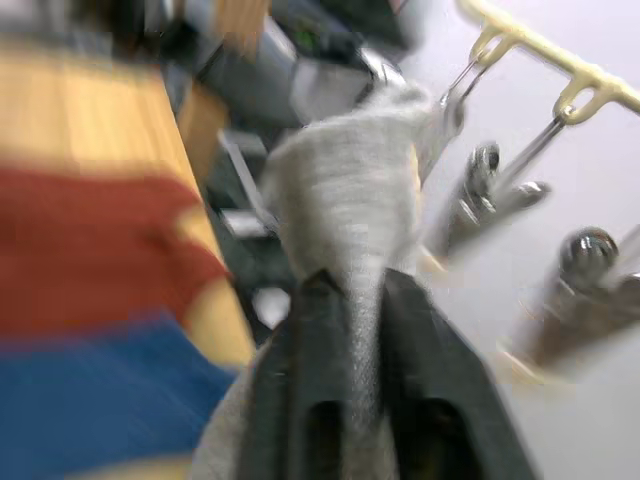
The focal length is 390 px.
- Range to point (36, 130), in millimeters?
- 386mm
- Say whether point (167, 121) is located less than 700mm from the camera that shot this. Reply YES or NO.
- YES
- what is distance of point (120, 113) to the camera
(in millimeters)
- 460mm
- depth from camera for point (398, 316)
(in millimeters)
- 71mm
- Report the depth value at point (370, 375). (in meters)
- 0.071m
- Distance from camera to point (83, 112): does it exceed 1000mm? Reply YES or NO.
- NO
